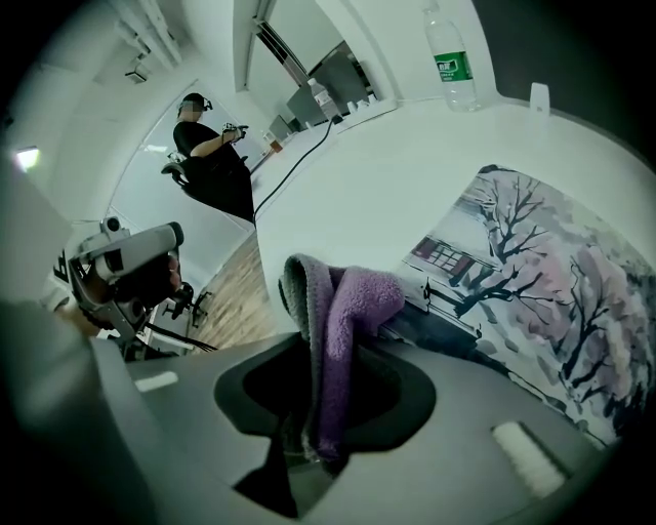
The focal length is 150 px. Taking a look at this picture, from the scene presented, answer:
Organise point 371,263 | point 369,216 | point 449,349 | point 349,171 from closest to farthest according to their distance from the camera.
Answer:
point 449,349 → point 371,263 → point 369,216 → point 349,171

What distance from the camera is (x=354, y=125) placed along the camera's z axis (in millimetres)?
410

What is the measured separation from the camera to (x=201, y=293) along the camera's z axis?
9.004 feet

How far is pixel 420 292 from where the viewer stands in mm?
101

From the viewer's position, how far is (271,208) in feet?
1.209

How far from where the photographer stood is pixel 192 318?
2.296 meters

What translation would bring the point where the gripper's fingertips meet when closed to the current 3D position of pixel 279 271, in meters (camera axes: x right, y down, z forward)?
(-0.061, -0.033, 0.101)

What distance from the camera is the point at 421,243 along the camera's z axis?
11.9cm

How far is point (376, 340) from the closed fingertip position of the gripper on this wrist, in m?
0.042

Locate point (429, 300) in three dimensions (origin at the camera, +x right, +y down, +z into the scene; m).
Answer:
(0.071, 0.031, 0.094)

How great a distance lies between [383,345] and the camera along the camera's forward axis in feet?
0.258

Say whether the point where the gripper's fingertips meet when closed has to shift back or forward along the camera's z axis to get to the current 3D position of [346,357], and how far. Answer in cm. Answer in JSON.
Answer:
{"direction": "back", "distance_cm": 2.9}

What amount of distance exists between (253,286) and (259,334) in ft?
2.110

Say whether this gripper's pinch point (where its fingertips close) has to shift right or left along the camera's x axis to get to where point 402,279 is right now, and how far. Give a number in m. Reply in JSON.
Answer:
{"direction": "right", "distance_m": 0.065}

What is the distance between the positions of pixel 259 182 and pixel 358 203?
71.9cm

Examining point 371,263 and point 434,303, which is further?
point 371,263

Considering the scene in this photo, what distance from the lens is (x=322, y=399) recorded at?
7.6 centimetres

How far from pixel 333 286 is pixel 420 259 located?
7.3cm

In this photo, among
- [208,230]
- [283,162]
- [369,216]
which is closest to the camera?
[369,216]

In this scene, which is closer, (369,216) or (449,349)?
(449,349)

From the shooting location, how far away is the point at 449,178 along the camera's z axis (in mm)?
132

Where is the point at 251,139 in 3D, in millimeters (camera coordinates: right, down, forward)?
(-1171, -1785, 1893)

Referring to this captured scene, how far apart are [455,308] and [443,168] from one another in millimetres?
159

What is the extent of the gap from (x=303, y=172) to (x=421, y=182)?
1.057 ft

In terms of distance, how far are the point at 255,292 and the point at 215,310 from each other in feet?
3.651

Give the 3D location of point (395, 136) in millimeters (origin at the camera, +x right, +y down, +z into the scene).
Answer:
(128, -230, 240)

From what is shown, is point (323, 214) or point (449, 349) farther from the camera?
point (323, 214)
